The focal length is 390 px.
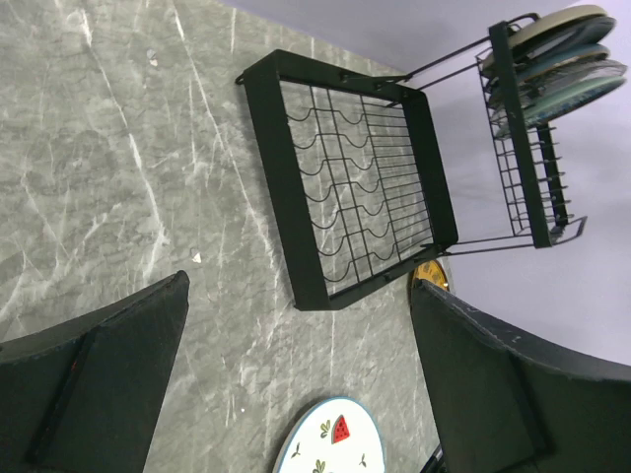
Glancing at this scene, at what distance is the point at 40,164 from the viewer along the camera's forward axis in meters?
0.289

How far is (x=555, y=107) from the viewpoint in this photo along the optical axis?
1.491 ft

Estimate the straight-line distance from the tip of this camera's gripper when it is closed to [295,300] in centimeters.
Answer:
29.5

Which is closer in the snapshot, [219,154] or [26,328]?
[26,328]

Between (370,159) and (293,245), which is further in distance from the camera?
(370,159)

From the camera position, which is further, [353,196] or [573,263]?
[573,263]

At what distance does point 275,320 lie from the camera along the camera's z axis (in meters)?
0.439

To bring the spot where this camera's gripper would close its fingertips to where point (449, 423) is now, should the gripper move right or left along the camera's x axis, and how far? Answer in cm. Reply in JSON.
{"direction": "right", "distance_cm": 4.4}

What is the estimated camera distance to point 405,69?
0.783 metres

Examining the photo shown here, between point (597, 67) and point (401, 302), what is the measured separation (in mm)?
413

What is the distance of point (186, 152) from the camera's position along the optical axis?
38.6 centimetres

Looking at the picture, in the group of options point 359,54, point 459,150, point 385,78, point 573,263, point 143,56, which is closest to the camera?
point 143,56

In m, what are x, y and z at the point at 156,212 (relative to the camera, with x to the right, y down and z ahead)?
(-0.144, -0.024, 0.352)

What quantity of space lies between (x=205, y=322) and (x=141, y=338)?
0.894ft

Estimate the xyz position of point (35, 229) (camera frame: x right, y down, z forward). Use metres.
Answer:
(-0.204, -0.007, 0.280)

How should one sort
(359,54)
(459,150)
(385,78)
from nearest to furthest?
(385,78)
(359,54)
(459,150)

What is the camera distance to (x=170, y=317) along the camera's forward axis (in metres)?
0.131

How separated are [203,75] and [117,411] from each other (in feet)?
1.293

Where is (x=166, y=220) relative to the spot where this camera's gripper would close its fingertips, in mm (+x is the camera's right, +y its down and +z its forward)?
(-132, -35, 209)

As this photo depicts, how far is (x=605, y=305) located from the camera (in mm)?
701

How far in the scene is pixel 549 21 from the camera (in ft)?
1.401

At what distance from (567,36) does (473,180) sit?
15.60 inches

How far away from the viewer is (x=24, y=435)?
0.067m

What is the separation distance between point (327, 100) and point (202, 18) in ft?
0.639

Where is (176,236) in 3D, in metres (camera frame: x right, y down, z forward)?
(-0.129, -0.002, 0.363)

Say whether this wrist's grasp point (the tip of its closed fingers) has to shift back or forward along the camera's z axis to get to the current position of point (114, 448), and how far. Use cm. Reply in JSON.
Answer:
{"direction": "back", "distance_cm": 5.3}

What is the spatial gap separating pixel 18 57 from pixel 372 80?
1.355 ft
